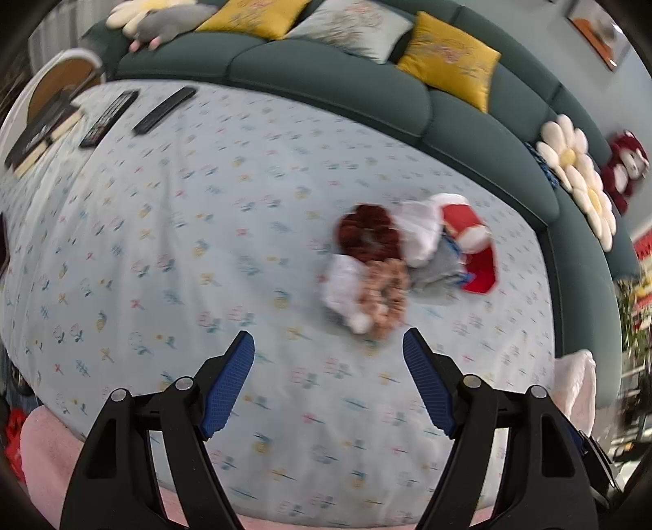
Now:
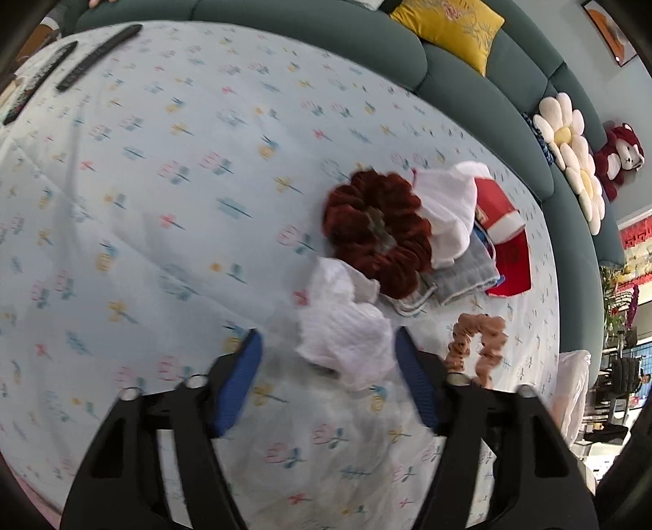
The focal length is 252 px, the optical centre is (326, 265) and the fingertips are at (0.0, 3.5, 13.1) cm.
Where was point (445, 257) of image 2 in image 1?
[414, 256]
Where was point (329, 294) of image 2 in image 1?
[341, 272]
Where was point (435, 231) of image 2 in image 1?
[406, 239]
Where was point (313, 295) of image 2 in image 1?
[329, 275]
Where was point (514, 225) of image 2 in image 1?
[478, 235]
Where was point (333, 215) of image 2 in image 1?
[342, 231]
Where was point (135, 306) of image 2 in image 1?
[219, 277]
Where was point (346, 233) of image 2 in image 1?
[349, 241]
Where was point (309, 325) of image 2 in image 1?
[325, 288]
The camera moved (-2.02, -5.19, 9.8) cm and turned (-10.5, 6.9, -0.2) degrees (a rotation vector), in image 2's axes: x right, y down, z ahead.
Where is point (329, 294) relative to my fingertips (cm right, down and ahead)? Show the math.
Match in image 1: (341, 272)
Lens distortion: small
Without the rotation = (341, 272) rotated by (10.5, -6.9, 0.2) degrees = (311, 225)
Parallax in y = 225 − 294 = -69 px
Pixels from centre = 225 − 265 = -40 px
Depth = (focal length × move down − pixels from centre × move ahead) / parallax = (252 × (-5.19) − (-40) × 9.8) / (-69) = (-1307.88 − (-392)) / (-69) = -915.88 / (-69) = 13.3 cm
Right of the camera = (x − centre x) × depth / focal length = (329 − 326) × 13.3 / 252 = 0.2 cm
Down from the camera = (y − centre y) × depth / focal length = (294 − 265) × 13.3 / 252 = 1.5 cm
From the fingertips = (right, down, depth) − fingertips = (0.2, 1.5, 13.3) − (0.0, 3.5, 13.1) = (0.2, -2.0, 0.2) cm
Between the fingers? maybe
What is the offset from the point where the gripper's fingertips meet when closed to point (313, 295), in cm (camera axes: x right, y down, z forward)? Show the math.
Match in image 1: (329, 275)
Lens distortion: small
Without the rotation = (329, 275) rotated by (10.5, -6.9, 0.2) degrees = (298, 228)
Parallax in y = 228 − 295 = -67 px
Pixels from centre = 228 − 265 = -37 px
Depth = (focal length × move down − pixels from centre × move ahead) / parallax = (252 × (-5.19) − (-37) × 9.8) / (-67) = (-1307.88 − (-362.6)) / (-67) = -945.28 / (-67) = 14.1 cm
Right of the camera = (x − centre x) × depth / focal length = (313 − 326) × 14.1 / 252 = -0.7 cm
Down from the camera = (y − centre y) × depth / focal length = (295 − 265) × 14.1 / 252 = 1.7 cm
From the fingertips = (right, down, depth) − fingertips = (-0.7, 1.7, 14.1) − (0.0, 3.5, 13.1) = (-0.7, -1.8, 1.0) cm
Between the fingers? maybe
